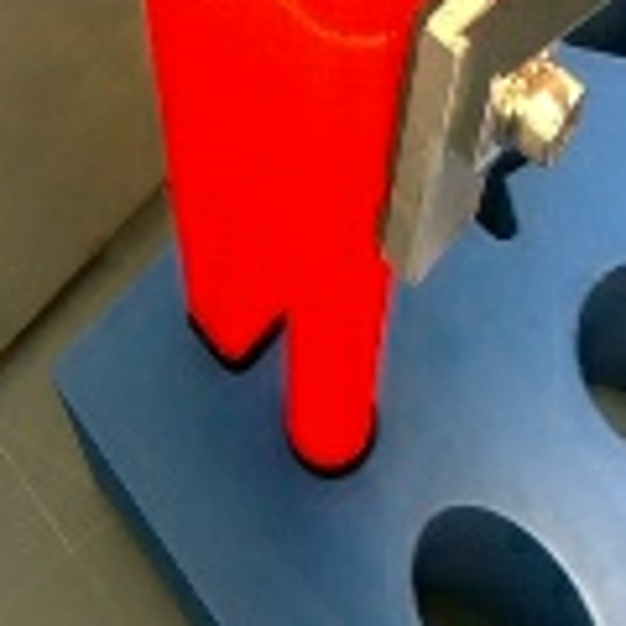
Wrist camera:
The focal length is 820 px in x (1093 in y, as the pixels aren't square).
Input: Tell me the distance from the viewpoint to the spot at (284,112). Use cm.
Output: 12.2 cm
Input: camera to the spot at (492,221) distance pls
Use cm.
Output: 24.5 cm
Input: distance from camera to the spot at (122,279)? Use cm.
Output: 27.5 cm
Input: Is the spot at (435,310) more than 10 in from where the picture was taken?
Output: nope
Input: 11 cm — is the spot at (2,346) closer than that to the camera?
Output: nope
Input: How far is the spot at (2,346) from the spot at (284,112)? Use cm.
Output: 16.8 cm
